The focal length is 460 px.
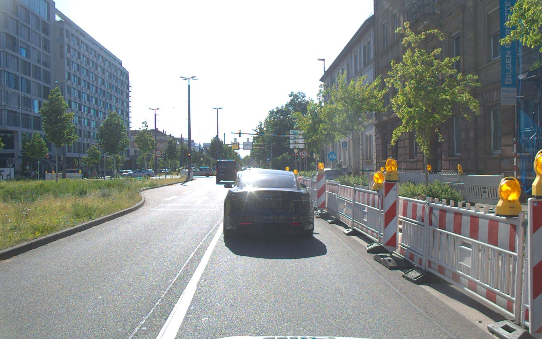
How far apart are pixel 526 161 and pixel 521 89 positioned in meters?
3.35

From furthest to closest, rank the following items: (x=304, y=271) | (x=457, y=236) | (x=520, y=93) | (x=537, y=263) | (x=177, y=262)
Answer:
1. (x=520, y=93)
2. (x=177, y=262)
3. (x=304, y=271)
4. (x=457, y=236)
5. (x=537, y=263)

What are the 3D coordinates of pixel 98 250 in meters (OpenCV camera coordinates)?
(-3.22, 1.46, 8.28)

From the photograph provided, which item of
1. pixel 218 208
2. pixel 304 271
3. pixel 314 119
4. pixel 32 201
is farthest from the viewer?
pixel 314 119

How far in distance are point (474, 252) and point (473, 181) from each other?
37.9 feet

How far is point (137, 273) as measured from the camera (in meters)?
6.59

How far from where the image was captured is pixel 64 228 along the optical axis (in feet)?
33.0

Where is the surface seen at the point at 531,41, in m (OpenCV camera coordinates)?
(4.53, -2.11, 8.07)

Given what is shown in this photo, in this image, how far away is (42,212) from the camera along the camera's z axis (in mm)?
12496

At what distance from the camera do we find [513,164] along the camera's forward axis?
16922mm

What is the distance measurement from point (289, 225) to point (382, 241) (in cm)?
196

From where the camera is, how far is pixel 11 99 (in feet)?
256

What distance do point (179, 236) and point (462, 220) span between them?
20.4ft

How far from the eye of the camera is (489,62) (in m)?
18.6

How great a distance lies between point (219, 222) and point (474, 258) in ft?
26.7

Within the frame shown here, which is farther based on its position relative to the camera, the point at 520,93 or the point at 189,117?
the point at 189,117

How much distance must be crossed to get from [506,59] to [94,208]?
13.2m

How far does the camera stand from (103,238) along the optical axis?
31.6 ft

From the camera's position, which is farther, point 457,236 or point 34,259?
point 34,259

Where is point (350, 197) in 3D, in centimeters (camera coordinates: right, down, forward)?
(187, 72, 1135)

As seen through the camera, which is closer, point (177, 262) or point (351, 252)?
point (177, 262)

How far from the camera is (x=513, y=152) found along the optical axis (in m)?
16.9

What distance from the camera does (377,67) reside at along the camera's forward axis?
3467cm
